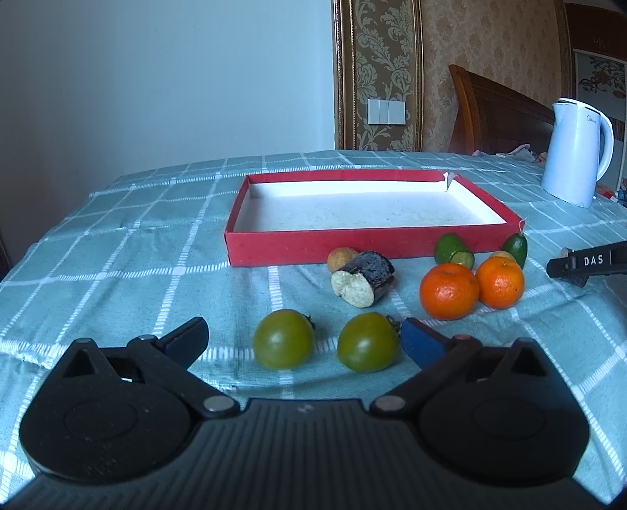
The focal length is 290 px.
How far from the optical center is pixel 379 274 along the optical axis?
0.639 ft

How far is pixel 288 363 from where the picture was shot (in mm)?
149

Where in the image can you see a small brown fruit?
(341, 259)

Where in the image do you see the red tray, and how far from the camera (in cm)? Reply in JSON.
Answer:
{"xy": [352, 243], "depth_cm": 24.3}

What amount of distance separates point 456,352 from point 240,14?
3.168ft

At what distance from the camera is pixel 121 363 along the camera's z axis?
0.078 metres

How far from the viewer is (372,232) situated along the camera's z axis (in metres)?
0.237

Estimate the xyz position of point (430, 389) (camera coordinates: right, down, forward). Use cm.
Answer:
(3.3, 3.7, 6.4)

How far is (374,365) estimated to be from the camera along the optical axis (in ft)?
0.478

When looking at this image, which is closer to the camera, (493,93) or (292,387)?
(292,387)

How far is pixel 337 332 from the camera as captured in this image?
0.184 metres

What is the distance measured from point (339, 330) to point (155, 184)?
0.483 metres

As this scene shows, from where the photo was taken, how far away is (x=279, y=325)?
0.150m

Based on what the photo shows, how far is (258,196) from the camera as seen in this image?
40.0 cm

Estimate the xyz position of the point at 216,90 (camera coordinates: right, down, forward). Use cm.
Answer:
(-26.1, -46.9, 75.1)

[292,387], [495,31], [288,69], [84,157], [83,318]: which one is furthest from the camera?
[495,31]

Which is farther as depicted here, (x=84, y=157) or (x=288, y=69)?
(x=288, y=69)

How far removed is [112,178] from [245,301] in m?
0.794

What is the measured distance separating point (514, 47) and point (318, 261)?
2011 millimetres
